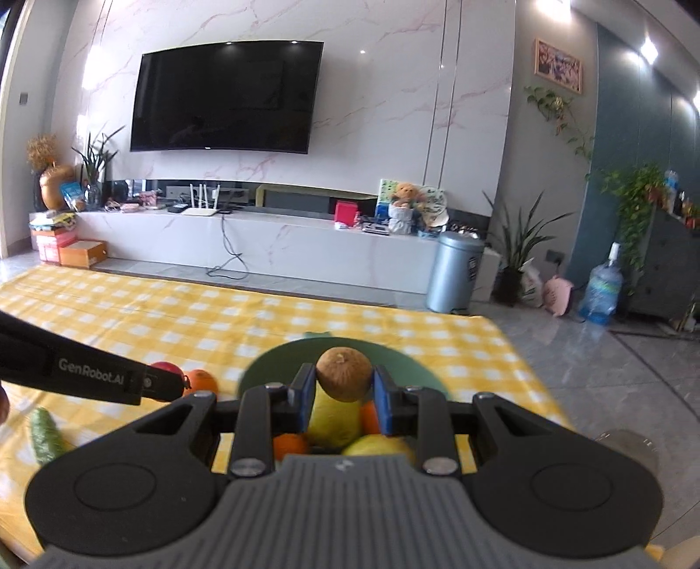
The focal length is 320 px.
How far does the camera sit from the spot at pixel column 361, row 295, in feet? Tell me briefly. Roughly 5.8 feet from the viewpoint.
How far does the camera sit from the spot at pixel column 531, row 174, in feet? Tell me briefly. Roughly 6.1 feet from the viewpoint.
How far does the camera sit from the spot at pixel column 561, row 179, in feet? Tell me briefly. Roughly 6.1 feet from the viewpoint.
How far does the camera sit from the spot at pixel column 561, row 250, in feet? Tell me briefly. Roughly 6.7 feet from the viewpoint.
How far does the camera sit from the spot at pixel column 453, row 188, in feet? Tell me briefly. Roughly 6.3 feet from the viewpoint.
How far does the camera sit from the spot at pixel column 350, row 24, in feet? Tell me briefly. Roughly 4.9 feet from the viewpoint.
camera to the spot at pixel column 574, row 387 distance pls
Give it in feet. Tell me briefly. Roughly 3.7 feet from the viewpoint.
